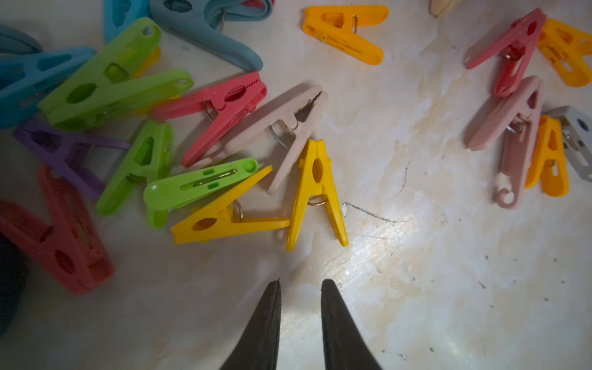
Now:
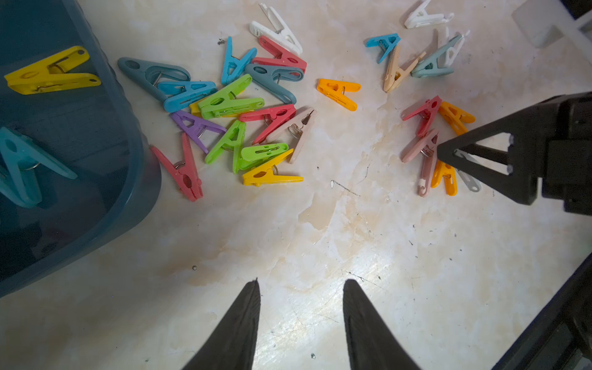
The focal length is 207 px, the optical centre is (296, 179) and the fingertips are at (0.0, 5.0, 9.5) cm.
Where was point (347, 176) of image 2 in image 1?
[371, 191]
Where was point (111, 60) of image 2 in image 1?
out of view
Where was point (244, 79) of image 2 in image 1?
[137, 32]
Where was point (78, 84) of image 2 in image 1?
out of view
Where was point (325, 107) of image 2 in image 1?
[322, 66]
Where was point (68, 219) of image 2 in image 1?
out of view
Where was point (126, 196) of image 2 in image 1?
out of view
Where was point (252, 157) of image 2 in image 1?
[173, 200]
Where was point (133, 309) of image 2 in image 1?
out of view
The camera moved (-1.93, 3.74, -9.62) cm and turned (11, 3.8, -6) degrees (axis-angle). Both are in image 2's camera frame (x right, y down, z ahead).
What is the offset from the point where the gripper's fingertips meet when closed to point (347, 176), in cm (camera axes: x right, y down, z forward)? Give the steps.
In image 1: (371, 191)
Lens distortion: small
Corrected for the turn = (371, 191) rotated by (-11, -3.8, 6) degrees = (354, 238)
Disparity in y = 238 - 176 = 62 px
Pixels from centre = 238 - 179 = 59 px
Depth = (focal length * move down - pixels from centre * move ahead) / disparity = (207 * 3.74 - 59 * (-9.62)) / 62 = (774.18 - (-567.58)) / 62 = 1341.76 / 62 = 21.6 cm
Right of the camera = (x - centre x) * depth / focal length = (347 - 296) * 21.6 / 207 = 5.3 cm
Down from the camera = (y - centre y) * depth / focal length = (176 - 179) * 21.6 / 207 = -0.3 cm
Offset = (right, down, depth) - fingertips = (5.3, -0.3, 21.6) - (0.0, 5.0, 9.5) = (5.3, -5.3, 12.1) cm
Would the fingertips close on that exact spot? no
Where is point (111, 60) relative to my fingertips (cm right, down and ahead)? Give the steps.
In image 1: out of view, so can't triangulate
Depth ≈ 18.6 cm
Right of the camera ≈ -16.7 cm
Down from the camera ≈ -10.0 cm
Offset = (right, down, depth) - fingertips = (-16.7, -10.0, 18.6) - (0.0, 5.0, 9.5) = (-16.7, -15.0, 9.1) cm
Would the fingertips close on that exact spot? no
